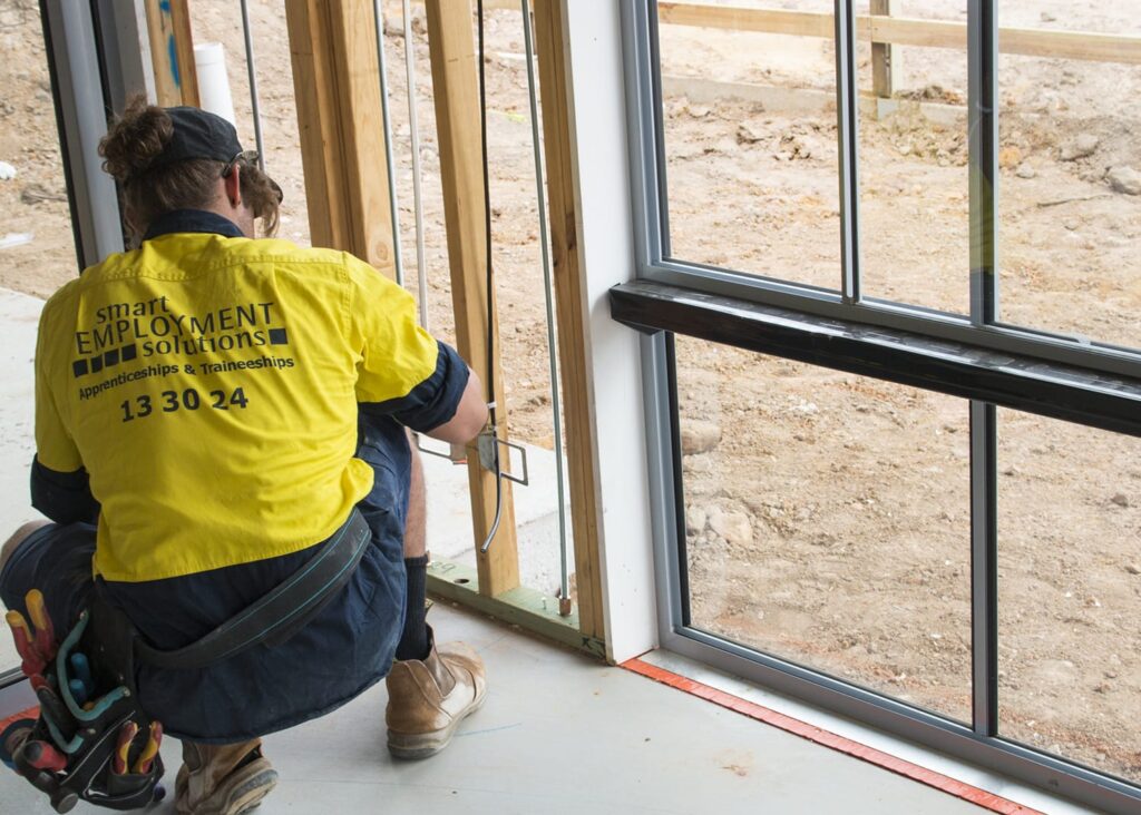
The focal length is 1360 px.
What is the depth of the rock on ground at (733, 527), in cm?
283.8
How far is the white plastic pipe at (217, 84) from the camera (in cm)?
330.3
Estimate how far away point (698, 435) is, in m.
2.840
